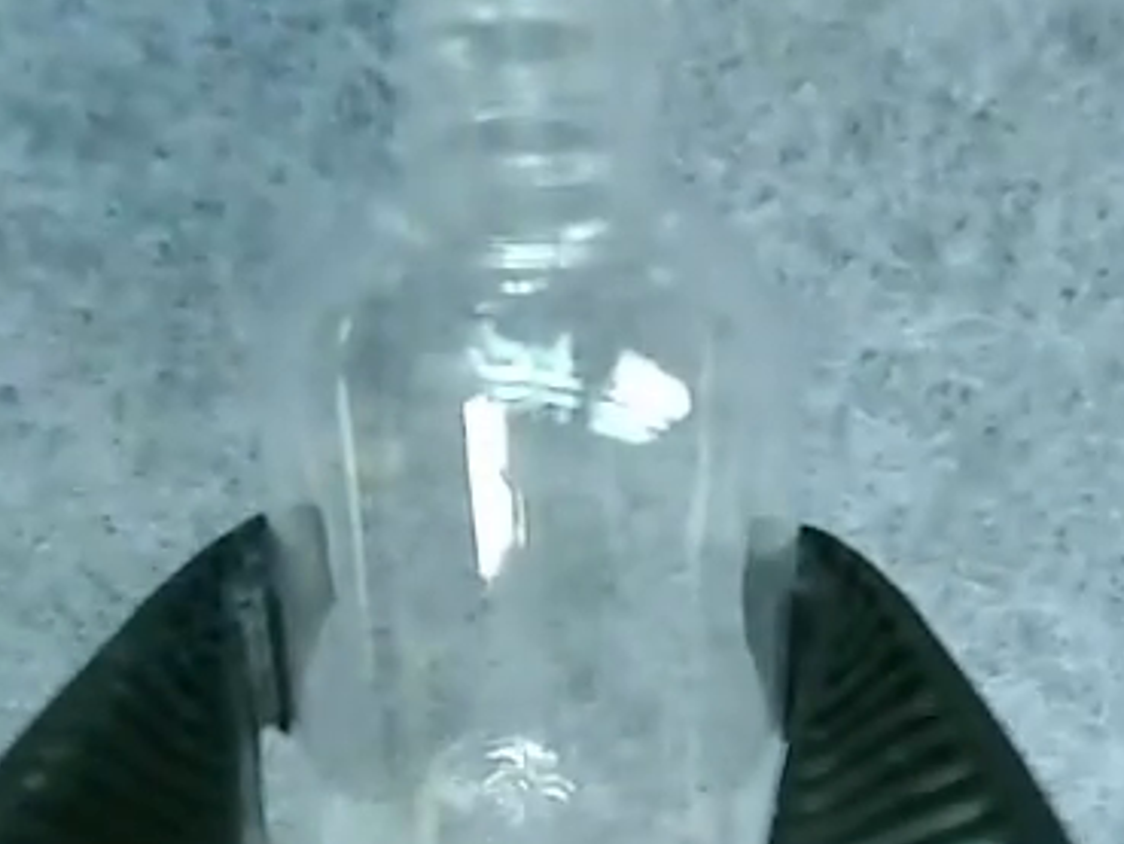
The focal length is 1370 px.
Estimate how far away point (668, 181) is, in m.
0.14
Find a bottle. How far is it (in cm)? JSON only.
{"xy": [531, 428], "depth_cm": 13.7}
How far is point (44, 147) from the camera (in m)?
0.14
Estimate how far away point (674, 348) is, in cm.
13.9
